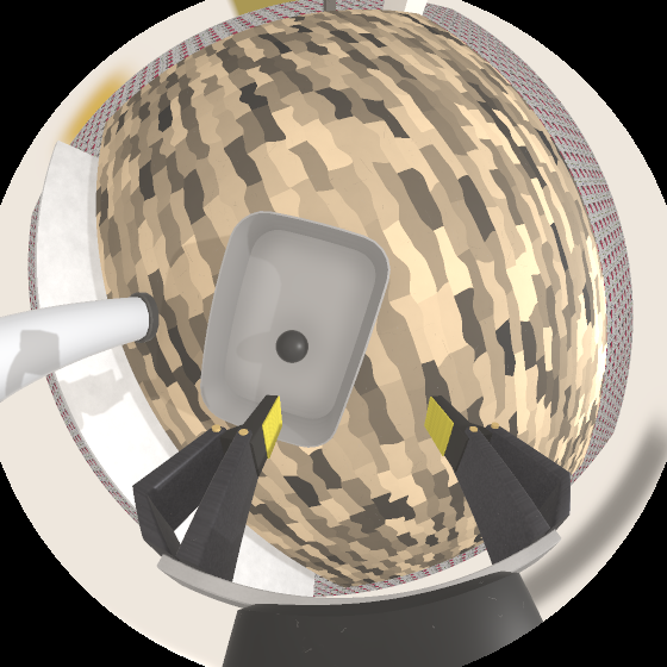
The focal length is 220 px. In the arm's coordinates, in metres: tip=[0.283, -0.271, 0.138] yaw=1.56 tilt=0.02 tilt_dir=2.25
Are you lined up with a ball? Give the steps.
Ball: at (292, 346)
Spot straight below the gripper: (344, 350)
Offset right in the picture ≈ -0.064 m
Offset up in the picture ≈ 0.015 m
Picture right, in the arm's axes = (cos(yaw), sin(yaw)) = (cos(1.56), sin(1.56)) = (0.011, 1.000)
Picture up, in the arm's axes = (-sin(yaw), cos(yaw)) = (-1.000, 0.011)
Move = offset right × picture right + offset up × picture up = -0.064 × (0.011, 1.000) + 0.015 × (-1.000, 0.011) = (-0.016, -0.064) m
Goal = tip + move = (0.283, -0.271) + (-0.016, -0.064) = (0.267, -0.335) m
Distance to move = √((-0.016)² + (-0.064)²) = 0.066 m
Lined up (within 0.02 m)? 0.066 ≥ 0.02, so no
